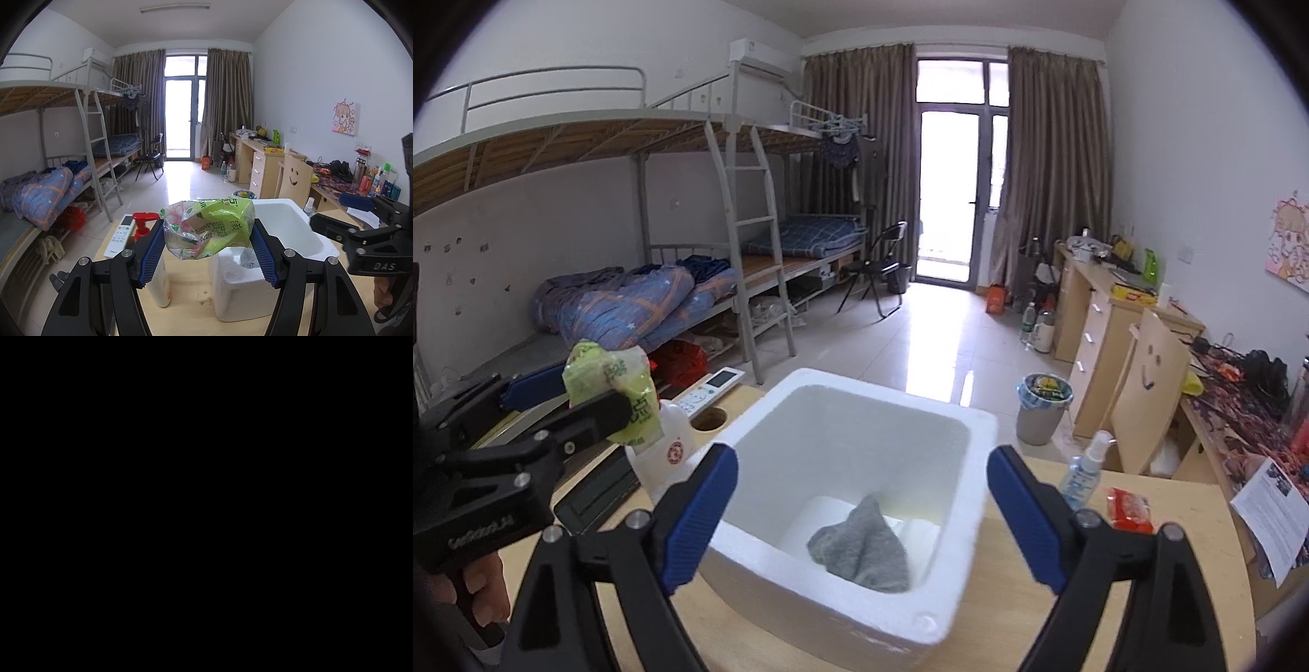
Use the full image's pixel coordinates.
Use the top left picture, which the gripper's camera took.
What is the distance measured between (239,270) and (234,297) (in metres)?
0.04

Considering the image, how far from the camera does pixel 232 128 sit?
3454mm

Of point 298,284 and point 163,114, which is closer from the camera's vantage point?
point 298,284

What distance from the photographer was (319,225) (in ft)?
0.38

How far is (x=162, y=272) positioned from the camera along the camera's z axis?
0.652 ft

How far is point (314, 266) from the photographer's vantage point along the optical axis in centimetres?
6.3

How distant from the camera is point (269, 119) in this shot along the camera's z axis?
8.388 ft

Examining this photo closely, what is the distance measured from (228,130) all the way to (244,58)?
6.174ft

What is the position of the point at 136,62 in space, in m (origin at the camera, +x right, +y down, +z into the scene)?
(-1.678, -2.741, 2.671)

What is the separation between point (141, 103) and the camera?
2.78 m

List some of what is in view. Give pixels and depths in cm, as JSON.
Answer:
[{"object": "crumpled green bag", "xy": [209, 227], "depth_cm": 10.4}, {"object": "pump bottle", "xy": [142, 225], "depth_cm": 18.4}]

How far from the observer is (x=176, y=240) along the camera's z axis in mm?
105

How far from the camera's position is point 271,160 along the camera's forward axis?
159.6 cm

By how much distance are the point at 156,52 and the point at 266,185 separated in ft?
11.99

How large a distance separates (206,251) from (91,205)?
6.914 feet

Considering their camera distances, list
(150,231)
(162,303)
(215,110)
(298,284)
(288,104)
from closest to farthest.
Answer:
(298,284) < (150,231) < (162,303) < (288,104) < (215,110)

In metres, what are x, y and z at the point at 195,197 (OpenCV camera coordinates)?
(-0.170, 0.236, 2.196)

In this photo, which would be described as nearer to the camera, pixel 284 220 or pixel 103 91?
pixel 284 220
